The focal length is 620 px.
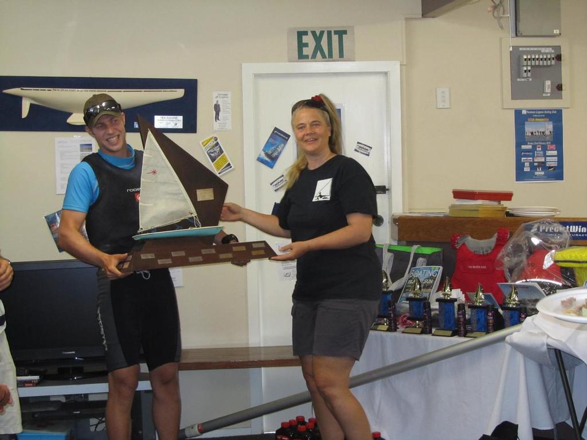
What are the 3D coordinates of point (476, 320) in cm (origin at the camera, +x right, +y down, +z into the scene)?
(66, 37, 226)

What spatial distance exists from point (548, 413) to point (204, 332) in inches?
85.7

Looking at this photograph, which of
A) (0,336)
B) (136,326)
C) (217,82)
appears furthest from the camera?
(217,82)

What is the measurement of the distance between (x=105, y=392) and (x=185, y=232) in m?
1.39

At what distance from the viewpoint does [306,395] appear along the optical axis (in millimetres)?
2650

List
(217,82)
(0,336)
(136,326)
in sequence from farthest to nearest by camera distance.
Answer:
1. (217,82)
2. (136,326)
3. (0,336)

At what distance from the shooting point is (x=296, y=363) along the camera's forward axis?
3.11 m

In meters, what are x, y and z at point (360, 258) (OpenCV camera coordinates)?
(0.23, 0.13, 2.12)

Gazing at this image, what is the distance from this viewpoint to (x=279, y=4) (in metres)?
3.65

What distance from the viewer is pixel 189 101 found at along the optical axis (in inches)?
142

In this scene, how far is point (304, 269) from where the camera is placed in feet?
7.25

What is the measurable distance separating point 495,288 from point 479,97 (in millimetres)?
1577

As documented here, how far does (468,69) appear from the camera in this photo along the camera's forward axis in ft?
12.6

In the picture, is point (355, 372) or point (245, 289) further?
point (245, 289)

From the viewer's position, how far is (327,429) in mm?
2283

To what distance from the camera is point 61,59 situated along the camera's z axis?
3.53 metres

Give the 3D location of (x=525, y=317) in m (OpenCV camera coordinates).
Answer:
(0.81, 0.34, 2.17)

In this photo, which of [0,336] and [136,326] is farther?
[136,326]

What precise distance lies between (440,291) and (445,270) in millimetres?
334

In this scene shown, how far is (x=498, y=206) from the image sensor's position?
10.5ft

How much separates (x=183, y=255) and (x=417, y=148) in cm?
213

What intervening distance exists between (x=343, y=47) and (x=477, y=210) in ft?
4.19

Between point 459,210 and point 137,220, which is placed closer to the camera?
point 137,220
